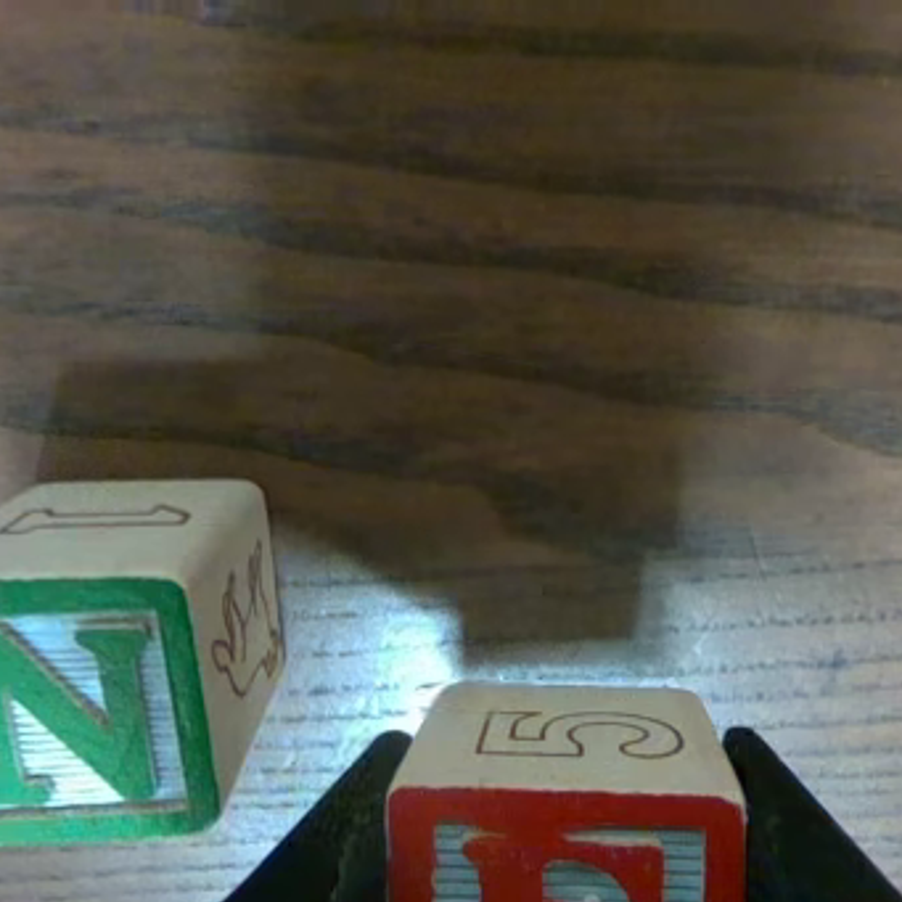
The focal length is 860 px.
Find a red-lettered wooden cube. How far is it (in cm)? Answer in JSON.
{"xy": [570, 818], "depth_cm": 7.4}
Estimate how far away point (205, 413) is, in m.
0.106
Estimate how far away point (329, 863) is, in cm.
6.6
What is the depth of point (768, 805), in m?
0.075
